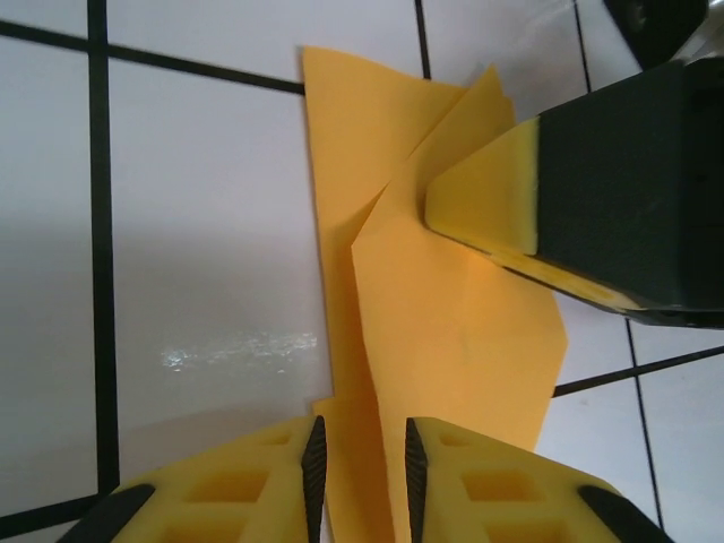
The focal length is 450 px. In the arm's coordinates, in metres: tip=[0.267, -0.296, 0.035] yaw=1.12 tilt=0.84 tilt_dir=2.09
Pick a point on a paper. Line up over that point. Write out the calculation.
Paper: pixel (466, 336)
Spot straight below the gripper: (311, 423)
Error right in the image ≈ 0.053 m
Error up in the image ≈ 0.024 m
Image right, in the arm's axes = (cos(yaw), sin(yaw)) = (cos(1.12), sin(1.12)) = (0.436, 0.900)
Image up, in the arm's axes = (-sin(yaw), cos(yaw)) = (-0.900, 0.436)
Move = error right × image right + error up × image up = 0.053 × (0.436, 0.900) + 0.024 × (-0.900, 0.436) = (0.002, 0.058) m
Goal = tip + move = (0.267, -0.296) + (0.002, 0.058) = (0.269, -0.238) m
Distance to move = √(0.002² + 0.058²) = 0.058 m
Lined up before moving (within 0.02 m)? 0.058 ≥ 0.02, so no
